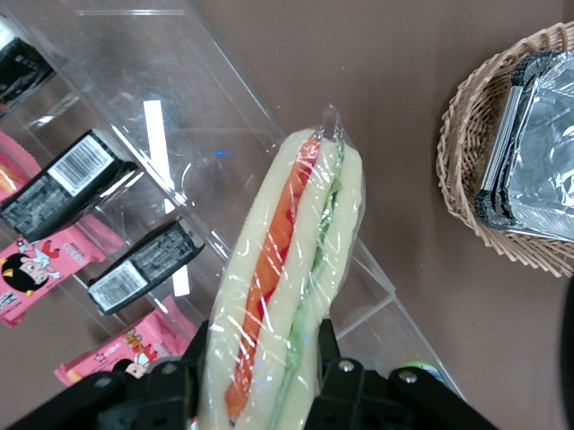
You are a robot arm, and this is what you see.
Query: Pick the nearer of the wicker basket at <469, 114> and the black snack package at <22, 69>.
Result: The black snack package
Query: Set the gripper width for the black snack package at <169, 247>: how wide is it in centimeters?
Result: 2.8 cm
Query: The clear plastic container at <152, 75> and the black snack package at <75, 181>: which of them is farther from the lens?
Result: The clear plastic container
